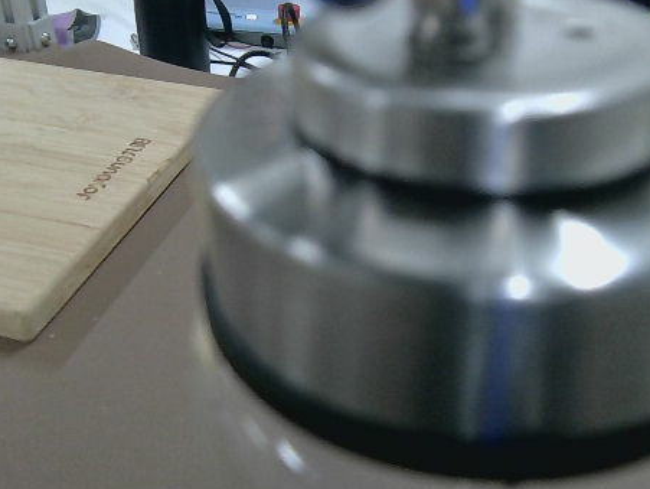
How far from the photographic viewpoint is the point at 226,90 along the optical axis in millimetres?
418

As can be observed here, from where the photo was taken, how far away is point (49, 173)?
37.4 centimetres

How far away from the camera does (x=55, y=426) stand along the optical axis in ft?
0.853

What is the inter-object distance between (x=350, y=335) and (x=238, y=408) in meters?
0.058

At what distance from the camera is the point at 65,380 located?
0.912 ft

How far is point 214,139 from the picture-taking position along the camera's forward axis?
36.5cm

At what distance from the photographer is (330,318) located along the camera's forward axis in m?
0.247

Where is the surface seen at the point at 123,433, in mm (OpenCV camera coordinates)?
(-76, 71, 258)

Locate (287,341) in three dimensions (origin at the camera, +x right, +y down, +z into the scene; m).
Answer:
(-0.014, 0.037, 0.260)

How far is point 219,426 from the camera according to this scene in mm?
262

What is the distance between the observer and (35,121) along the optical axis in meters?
0.422

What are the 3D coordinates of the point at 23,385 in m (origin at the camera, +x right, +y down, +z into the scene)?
(-0.120, 0.056, 0.276)

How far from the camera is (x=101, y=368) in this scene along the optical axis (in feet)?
0.930

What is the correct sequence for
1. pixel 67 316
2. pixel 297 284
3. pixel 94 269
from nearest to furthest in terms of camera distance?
pixel 297 284, pixel 67 316, pixel 94 269

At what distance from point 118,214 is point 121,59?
0.229 meters

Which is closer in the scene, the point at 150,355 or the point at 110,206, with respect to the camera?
the point at 150,355

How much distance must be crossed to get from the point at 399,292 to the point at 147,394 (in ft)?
0.367

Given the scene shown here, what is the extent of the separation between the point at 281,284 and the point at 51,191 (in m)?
0.168

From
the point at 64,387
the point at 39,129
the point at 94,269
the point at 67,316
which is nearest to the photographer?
the point at 64,387

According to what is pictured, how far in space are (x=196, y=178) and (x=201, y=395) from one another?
6.57 inches

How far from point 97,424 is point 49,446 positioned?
0.017 meters

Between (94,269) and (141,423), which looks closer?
(141,423)

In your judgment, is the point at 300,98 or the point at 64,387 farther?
the point at 300,98
